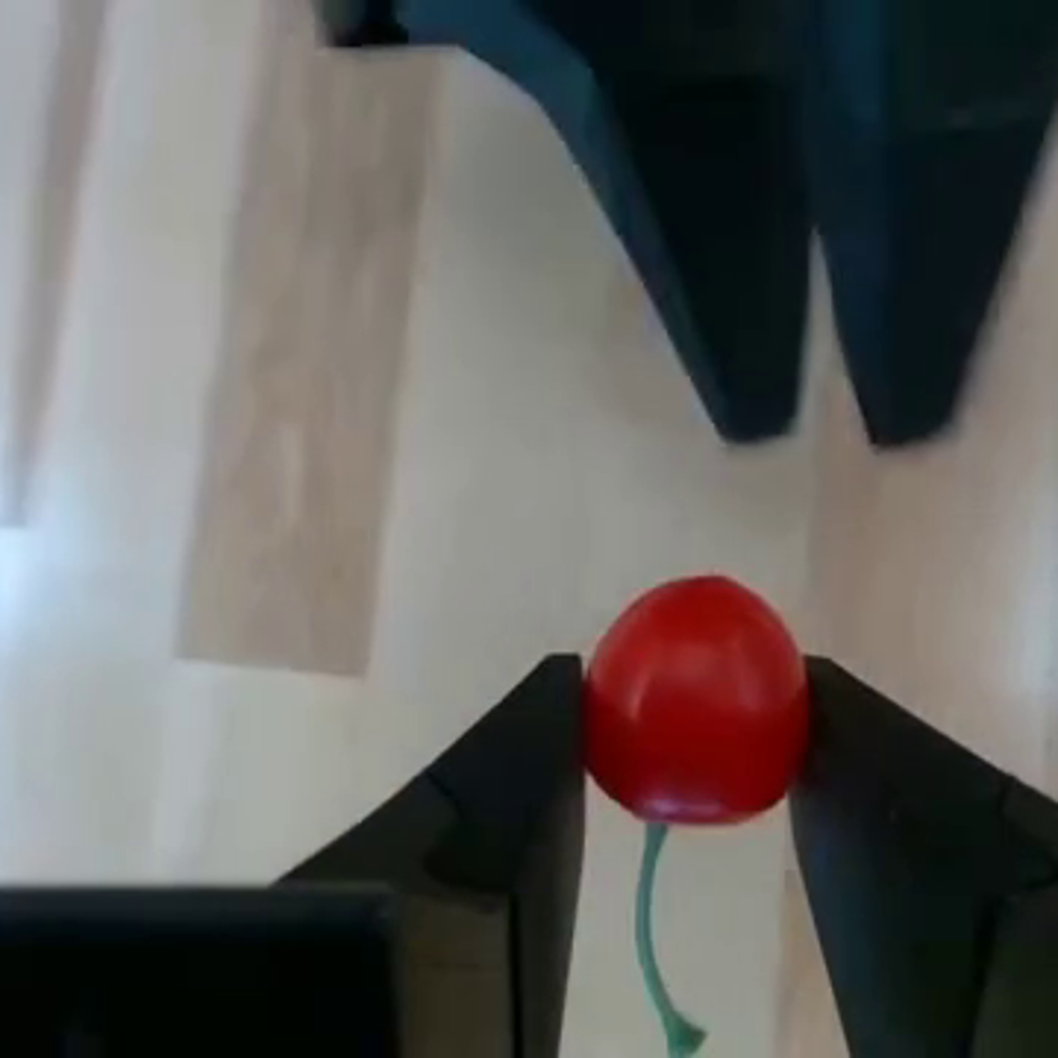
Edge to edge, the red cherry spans 2 centimeters.
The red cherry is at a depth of 9 centimeters.
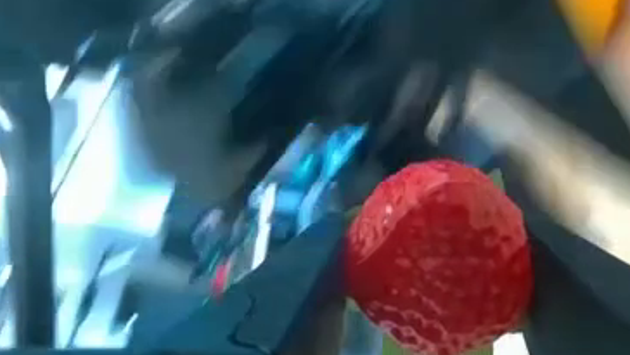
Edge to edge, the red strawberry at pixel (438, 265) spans 3 centimeters.
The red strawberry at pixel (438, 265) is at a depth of 9 centimeters.
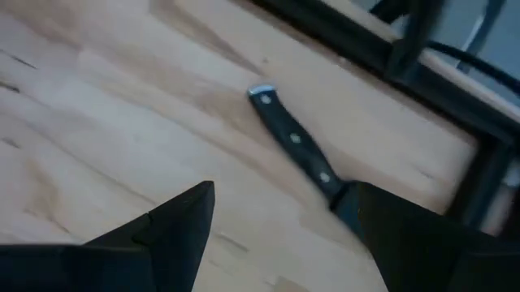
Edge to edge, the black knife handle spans 2 centimeters.
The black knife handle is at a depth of 20 centimeters.
